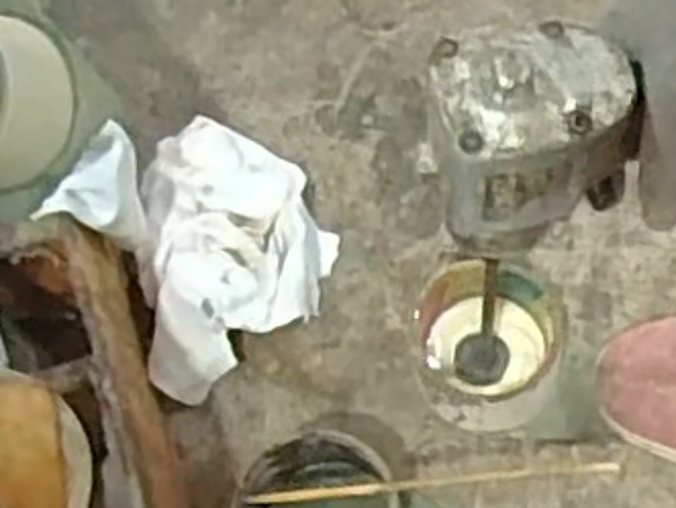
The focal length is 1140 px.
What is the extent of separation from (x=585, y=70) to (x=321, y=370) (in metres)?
0.318

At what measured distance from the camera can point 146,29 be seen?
80.1 cm

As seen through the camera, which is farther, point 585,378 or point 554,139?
point 585,378

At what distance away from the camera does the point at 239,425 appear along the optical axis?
65.7 centimetres

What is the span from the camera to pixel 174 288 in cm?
65.0

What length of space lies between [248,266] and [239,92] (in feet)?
0.502

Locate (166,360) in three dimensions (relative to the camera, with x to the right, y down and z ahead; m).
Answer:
(-0.095, 0.060, 0.652)

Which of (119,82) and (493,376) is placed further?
(119,82)

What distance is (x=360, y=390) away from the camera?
656 millimetres

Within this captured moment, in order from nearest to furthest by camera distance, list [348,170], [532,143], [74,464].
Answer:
1. [532,143]
2. [74,464]
3. [348,170]

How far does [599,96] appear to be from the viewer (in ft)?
1.269

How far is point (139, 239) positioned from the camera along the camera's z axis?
0.679m

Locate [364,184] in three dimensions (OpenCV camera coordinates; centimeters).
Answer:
(1.7, -4.3, 72.0)

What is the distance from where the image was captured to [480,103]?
0.386m

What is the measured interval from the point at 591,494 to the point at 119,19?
1.488 feet

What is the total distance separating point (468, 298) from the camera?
642 mm

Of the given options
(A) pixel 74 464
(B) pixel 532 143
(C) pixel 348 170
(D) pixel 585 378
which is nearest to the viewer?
(B) pixel 532 143

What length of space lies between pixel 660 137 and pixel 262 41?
0.435m

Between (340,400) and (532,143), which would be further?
(340,400)

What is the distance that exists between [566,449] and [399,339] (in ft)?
0.385

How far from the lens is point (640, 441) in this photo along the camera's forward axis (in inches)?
23.86

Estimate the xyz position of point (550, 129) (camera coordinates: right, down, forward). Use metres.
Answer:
(0.071, -0.042, 0.382)

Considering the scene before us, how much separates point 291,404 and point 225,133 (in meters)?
0.175
